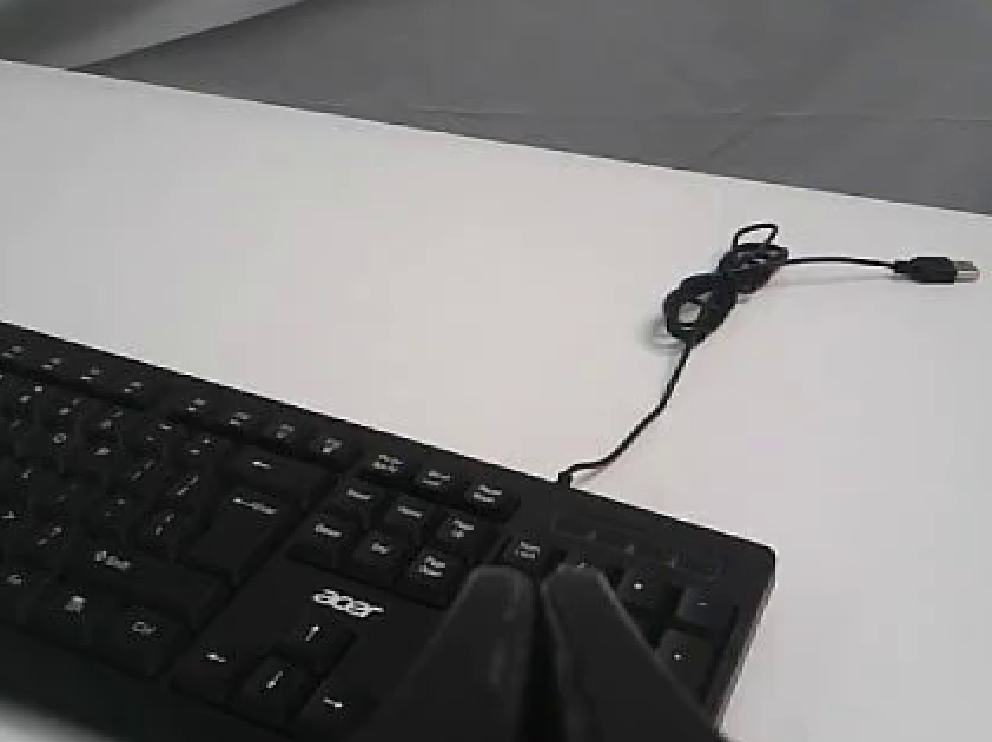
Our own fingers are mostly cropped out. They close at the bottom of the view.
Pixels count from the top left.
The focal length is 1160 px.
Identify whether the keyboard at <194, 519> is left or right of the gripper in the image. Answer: left
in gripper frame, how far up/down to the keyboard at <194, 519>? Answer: down 10.0 centimeters
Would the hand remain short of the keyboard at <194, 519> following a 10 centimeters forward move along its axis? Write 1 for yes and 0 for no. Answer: 1
